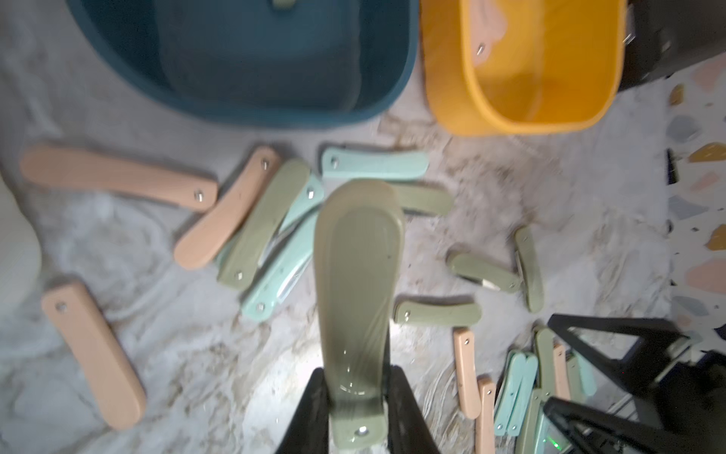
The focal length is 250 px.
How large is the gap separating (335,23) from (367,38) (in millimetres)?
27

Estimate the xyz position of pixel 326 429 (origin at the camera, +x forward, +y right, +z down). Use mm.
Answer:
(75, -9, 53)

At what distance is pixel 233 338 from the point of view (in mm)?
198

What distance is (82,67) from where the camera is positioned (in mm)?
152

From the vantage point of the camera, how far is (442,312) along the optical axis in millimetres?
250

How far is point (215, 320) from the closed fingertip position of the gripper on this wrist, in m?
0.145

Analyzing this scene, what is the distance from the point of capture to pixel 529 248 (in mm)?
281

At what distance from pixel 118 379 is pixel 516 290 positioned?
14.04 inches

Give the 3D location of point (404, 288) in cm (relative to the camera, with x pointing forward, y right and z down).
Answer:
(24.4, 4.4, 4.8)

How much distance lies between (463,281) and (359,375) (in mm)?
216

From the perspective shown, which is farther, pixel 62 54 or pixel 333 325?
pixel 62 54

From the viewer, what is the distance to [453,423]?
285mm

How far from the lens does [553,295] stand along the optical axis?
316 millimetres

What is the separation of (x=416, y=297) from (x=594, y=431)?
13.9 centimetres

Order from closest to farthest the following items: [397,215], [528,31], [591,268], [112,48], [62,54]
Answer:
[397,215]
[112,48]
[62,54]
[528,31]
[591,268]

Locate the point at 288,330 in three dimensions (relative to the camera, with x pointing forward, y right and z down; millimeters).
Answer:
(211, -58, 74)

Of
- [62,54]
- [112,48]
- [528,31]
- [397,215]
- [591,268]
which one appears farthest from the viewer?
[591,268]

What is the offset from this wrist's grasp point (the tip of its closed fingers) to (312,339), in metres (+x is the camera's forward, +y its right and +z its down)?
(0.124, -0.040, 0.033)

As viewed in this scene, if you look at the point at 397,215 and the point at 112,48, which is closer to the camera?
the point at 397,215

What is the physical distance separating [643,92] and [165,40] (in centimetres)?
52.0

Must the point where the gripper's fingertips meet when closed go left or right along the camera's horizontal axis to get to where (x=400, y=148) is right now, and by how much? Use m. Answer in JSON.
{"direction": "right", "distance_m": 0.037}

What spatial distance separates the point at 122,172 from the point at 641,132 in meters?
0.559

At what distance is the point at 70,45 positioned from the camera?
150 mm

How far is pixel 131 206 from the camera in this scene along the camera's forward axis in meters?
0.167

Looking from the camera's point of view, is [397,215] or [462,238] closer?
[397,215]

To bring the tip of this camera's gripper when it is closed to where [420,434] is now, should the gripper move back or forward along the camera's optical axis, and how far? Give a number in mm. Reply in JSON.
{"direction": "back", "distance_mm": 32}

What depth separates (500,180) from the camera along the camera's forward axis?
26.8 cm
